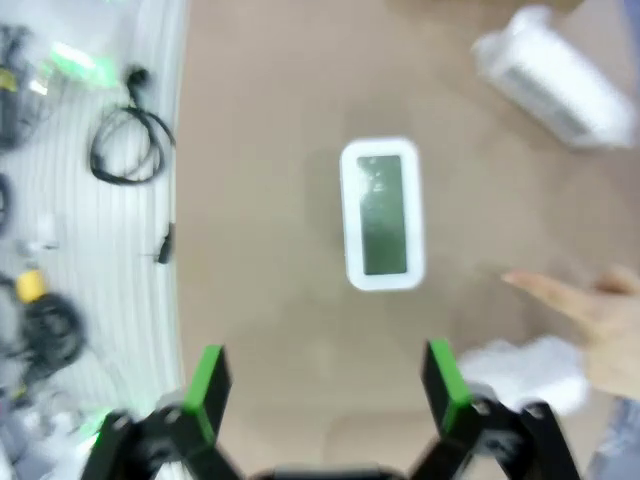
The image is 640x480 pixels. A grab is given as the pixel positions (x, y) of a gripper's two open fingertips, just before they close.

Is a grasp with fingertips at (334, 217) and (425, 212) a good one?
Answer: Yes

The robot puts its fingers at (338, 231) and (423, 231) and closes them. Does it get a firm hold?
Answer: Yes

